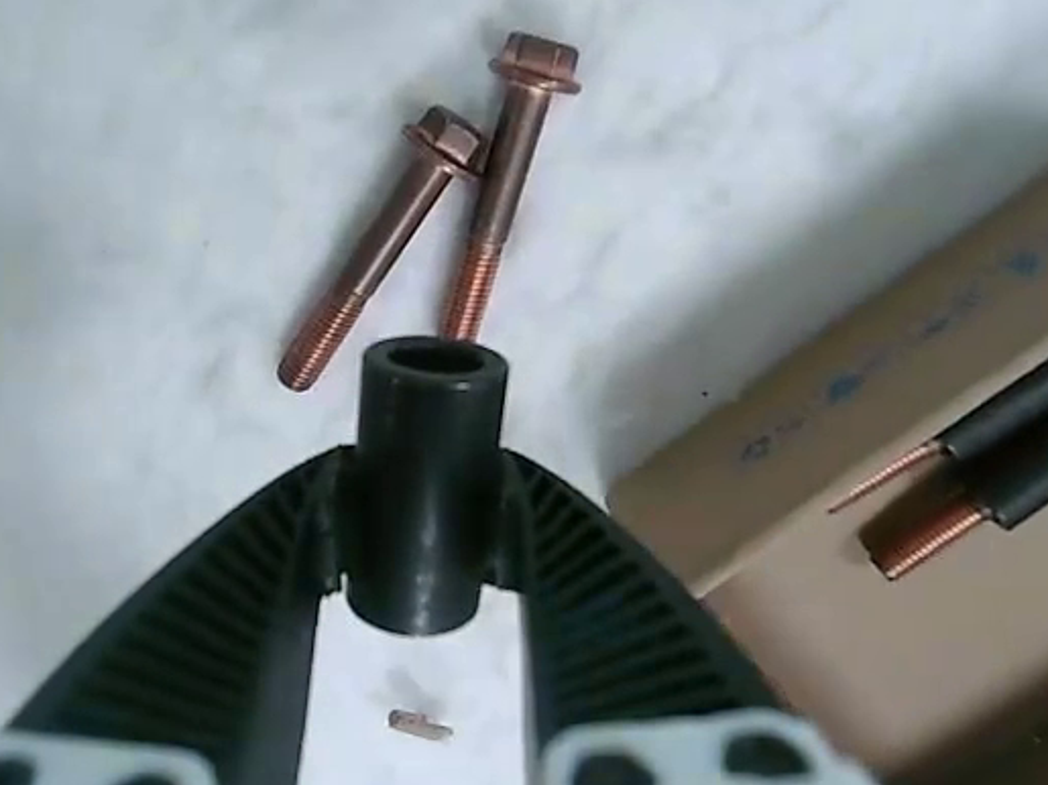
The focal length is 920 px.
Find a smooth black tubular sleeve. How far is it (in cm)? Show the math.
Position in the image: (424, 476)
Endpoints: (402, 633), (440, 341)
Span in pixels = sqrt((440 - 402)**2 + (633 - 341)**2) = 294 px
Physical span ~ 4.0 cm
Distance from the camera = focal length * physical span / span in pixels = 920 * 4.0 / 294 = 12.5 cm
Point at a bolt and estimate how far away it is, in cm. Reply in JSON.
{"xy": [442, 137], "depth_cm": 19.1}
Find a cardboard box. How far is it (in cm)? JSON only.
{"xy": [926, 670], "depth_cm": 25.5}
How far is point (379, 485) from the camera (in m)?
0.119
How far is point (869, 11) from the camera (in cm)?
20.1
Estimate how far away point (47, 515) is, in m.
0.232
